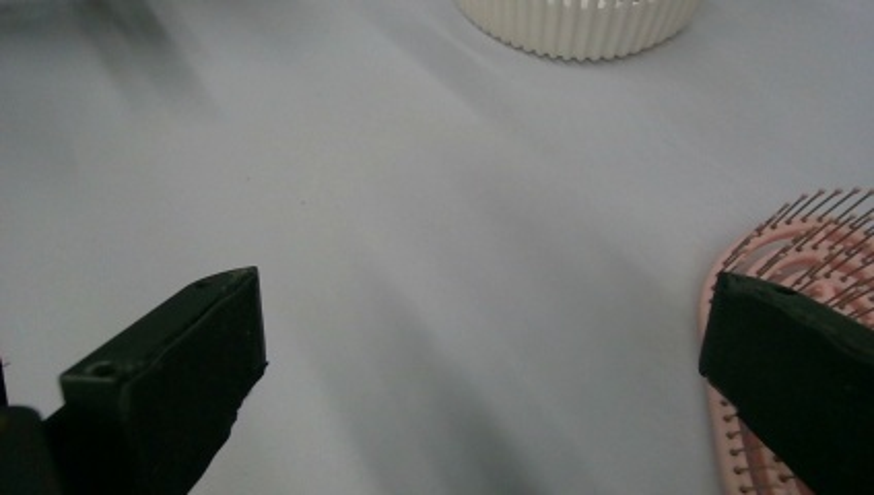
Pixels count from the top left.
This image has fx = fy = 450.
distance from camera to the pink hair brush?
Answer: 8.3 cm
